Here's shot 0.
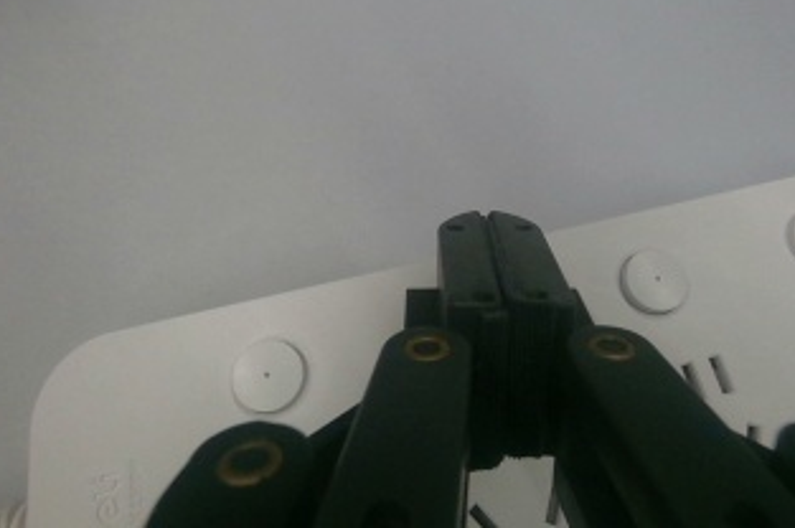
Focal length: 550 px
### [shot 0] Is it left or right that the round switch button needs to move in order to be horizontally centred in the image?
left

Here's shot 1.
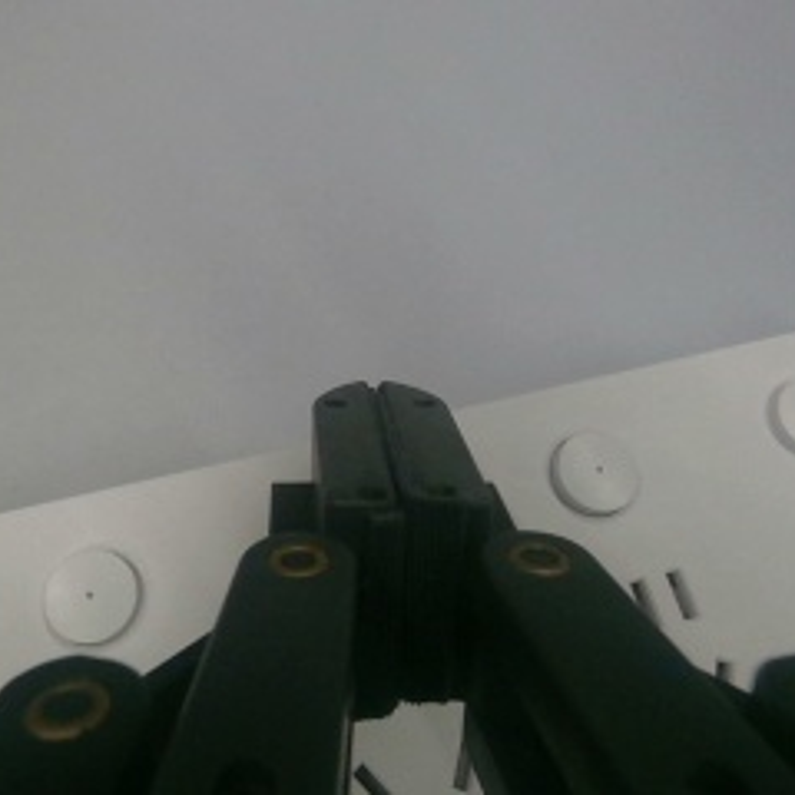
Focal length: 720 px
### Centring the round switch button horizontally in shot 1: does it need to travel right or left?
left

